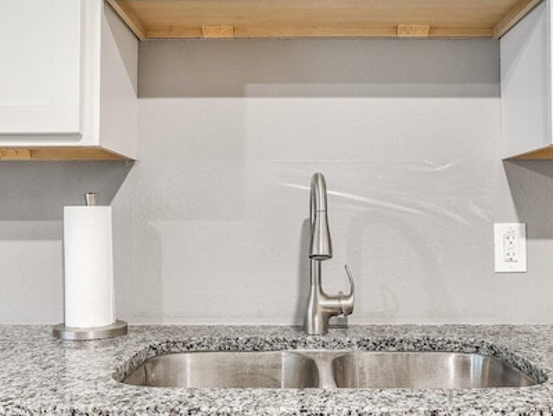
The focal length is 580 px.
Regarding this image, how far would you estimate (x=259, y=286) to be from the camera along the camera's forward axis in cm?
157

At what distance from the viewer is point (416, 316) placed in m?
1.55

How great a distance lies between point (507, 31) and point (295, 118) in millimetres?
589

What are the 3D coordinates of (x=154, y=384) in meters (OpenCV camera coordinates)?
(-0.28, 0.40, 1.34)

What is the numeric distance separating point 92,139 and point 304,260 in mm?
620

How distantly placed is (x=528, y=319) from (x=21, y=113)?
135 centimetres

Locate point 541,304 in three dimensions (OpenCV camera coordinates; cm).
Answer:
(71, 26, 153)

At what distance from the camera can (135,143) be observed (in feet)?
5.22

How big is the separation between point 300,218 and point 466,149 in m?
0.49

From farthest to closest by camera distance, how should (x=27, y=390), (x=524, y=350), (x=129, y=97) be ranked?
(x=129, y=97) → (x=524, y=350) → (x=27, y=390)

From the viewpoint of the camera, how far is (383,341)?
141 cm

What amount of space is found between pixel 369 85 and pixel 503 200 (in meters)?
0.48

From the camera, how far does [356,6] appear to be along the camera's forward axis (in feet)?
4.46

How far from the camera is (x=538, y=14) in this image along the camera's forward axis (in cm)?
130

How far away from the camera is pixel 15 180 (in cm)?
162

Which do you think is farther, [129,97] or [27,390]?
[129,97]

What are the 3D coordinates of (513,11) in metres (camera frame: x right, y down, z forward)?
(0.57, -0.48, 1.39)

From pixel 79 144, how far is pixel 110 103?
0.46ft

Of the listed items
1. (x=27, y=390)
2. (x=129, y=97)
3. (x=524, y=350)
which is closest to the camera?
(x=27, y=390)

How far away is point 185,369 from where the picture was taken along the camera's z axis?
1.40 meters

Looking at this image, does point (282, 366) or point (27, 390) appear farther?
point (282, 366)

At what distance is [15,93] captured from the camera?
1.29m

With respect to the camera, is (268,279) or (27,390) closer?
(27,390)
